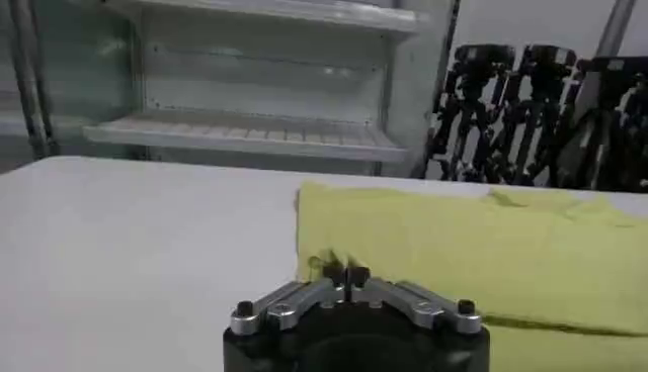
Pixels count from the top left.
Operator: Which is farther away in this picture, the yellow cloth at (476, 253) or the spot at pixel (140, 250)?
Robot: the yellow cloth at (476, 253)
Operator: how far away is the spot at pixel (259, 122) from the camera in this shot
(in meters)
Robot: 1.146 m
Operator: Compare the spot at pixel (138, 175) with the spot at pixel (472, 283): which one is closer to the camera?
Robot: the spot at pixel (472, 283)
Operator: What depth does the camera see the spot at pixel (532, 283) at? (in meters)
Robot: 0.296 m
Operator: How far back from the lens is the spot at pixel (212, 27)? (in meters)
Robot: 1.155 m
